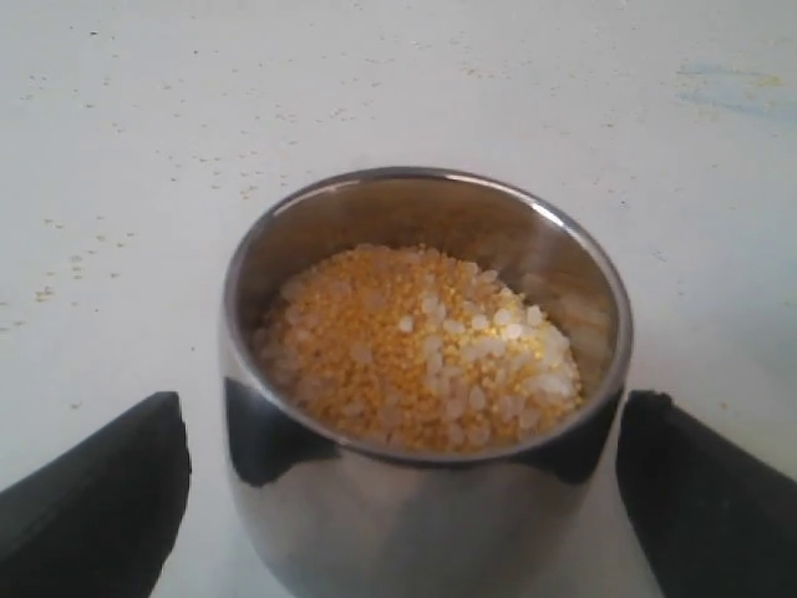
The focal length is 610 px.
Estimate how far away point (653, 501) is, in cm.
10.5
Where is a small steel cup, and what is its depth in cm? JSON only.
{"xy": [350, 517], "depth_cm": 8.9}
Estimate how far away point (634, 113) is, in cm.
30.9
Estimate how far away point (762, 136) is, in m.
0.300
